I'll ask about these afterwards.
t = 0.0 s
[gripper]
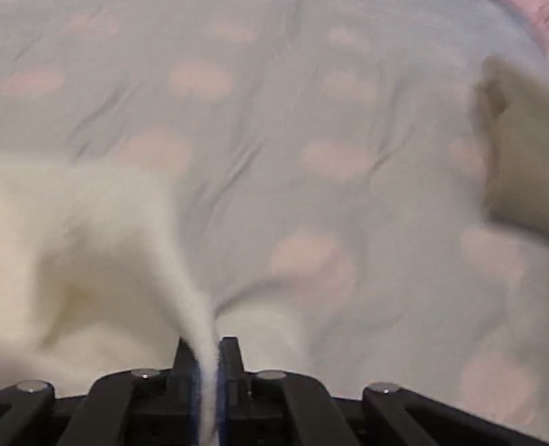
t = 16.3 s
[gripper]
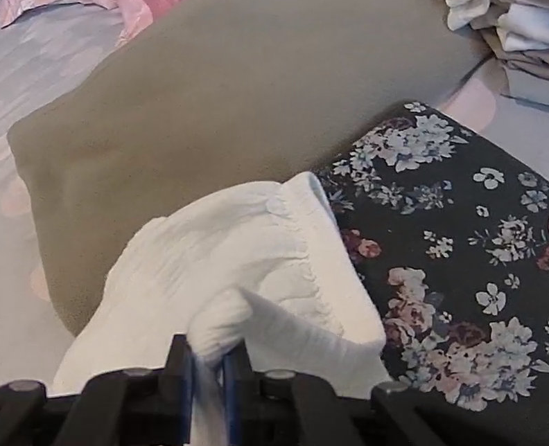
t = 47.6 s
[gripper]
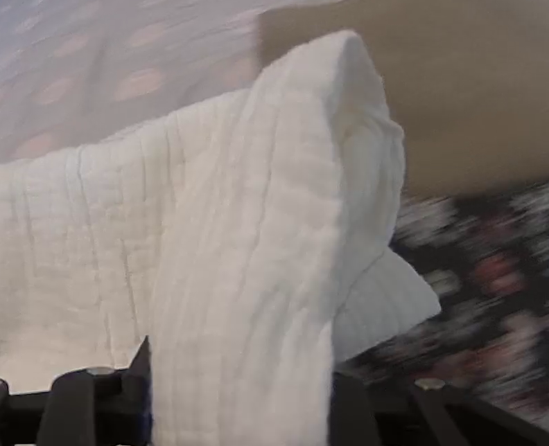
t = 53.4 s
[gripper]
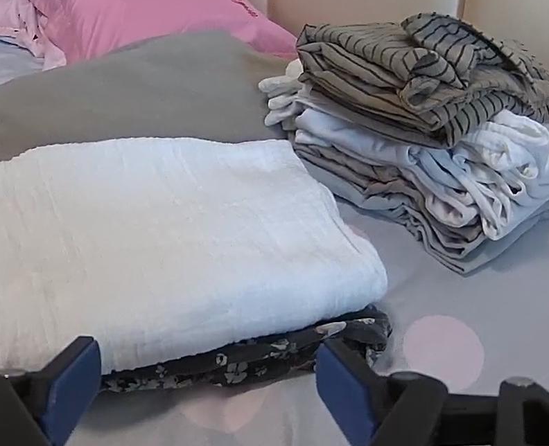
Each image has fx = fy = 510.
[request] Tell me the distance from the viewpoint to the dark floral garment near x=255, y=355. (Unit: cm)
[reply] Around 33.0 cm.
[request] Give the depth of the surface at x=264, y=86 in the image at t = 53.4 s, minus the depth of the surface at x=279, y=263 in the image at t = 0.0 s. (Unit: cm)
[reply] 21.5 cm.
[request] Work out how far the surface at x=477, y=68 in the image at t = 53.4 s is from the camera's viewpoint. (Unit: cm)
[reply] Around 44.2 cm.
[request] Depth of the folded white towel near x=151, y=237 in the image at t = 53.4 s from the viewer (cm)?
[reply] Around 35.1 cm.
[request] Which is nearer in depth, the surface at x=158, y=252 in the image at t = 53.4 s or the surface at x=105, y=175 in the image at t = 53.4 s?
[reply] The surface at x=158, y=252 in the image at t = 53.4 s.
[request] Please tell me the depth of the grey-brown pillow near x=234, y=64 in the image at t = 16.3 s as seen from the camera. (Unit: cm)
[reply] Around 43.4 cm.
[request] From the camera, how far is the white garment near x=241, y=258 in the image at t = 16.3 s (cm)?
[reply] Around 28.8 cm.
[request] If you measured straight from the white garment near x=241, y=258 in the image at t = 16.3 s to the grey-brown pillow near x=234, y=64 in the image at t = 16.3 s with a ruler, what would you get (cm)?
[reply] Around 21.5 cm.
